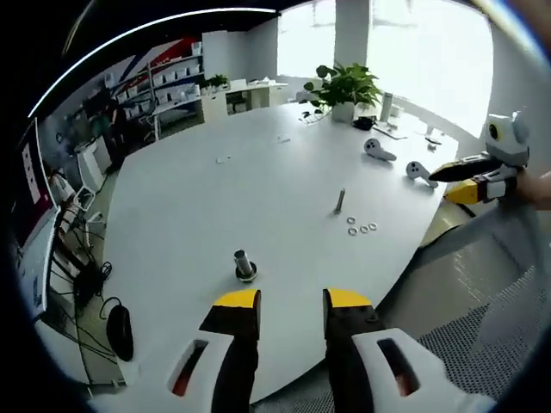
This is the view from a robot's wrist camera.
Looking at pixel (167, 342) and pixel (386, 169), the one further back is pixel (386, 169).
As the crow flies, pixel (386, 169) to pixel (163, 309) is 70 centimeters.
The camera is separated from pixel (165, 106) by 233 centimeters.
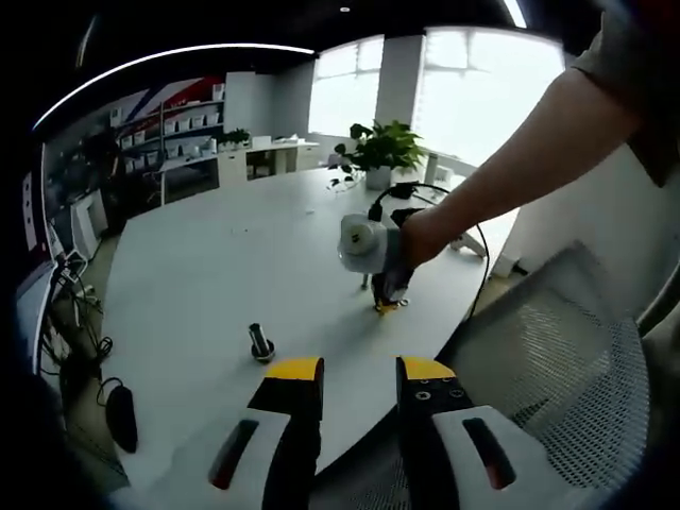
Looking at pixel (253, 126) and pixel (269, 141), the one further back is pixel (253, 126).
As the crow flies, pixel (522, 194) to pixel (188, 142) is 597 centimeters.
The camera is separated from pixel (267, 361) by 29 centimeters.
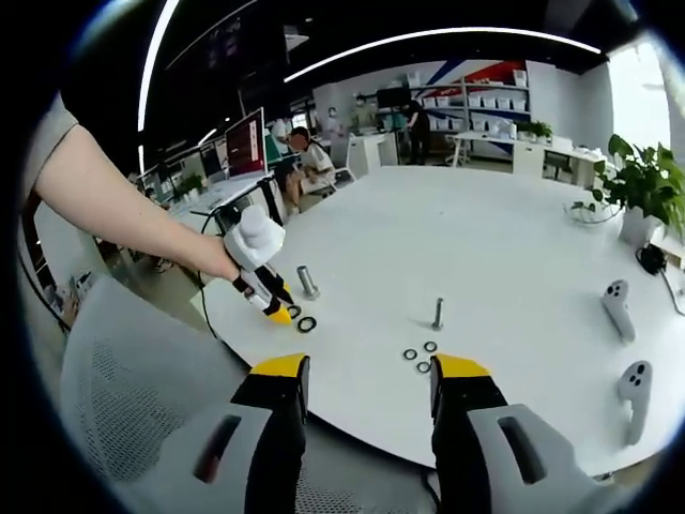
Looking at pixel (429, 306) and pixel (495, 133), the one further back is pixel (495, 133).
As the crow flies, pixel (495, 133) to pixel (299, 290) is 341 centimeters.
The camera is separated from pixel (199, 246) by 25 centimeters.
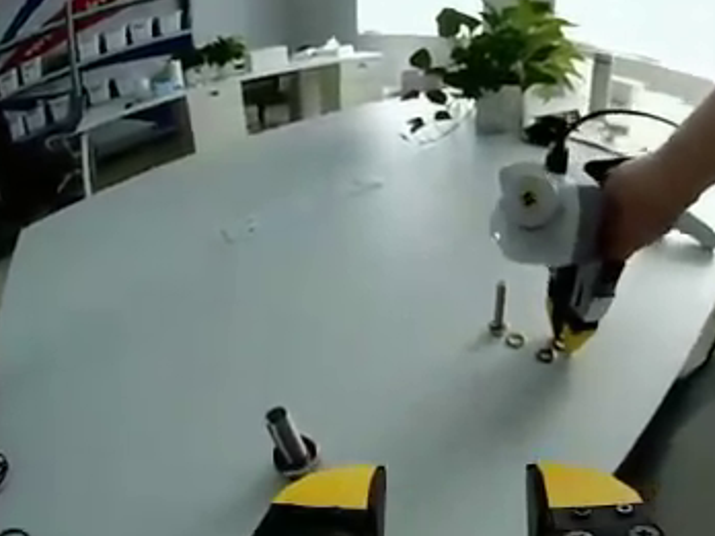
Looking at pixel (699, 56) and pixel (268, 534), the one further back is pixel (699, 56).
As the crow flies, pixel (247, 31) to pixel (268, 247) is 555 centimeters.
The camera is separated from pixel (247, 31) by 504 centimeters.
